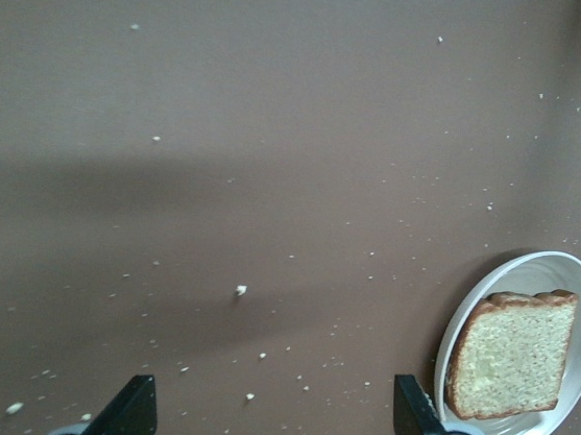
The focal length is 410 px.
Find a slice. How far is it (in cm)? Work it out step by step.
Position in the image: (505, 371)
Edge pixels: (496, 417), (521, 294)
Size in pixels = √((521 - 496)² + (417 - 294)²) = 126 px
Actual size ≈ 11.1 cm
Distance from the camera = focal length · actual size / size in pixels = 410 · 11.1 / 126 = 36.1 cm
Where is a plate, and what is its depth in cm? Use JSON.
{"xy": [550, 270], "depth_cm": 36.9}
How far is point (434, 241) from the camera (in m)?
0.319
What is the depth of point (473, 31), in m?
0.295
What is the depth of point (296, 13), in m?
0.243
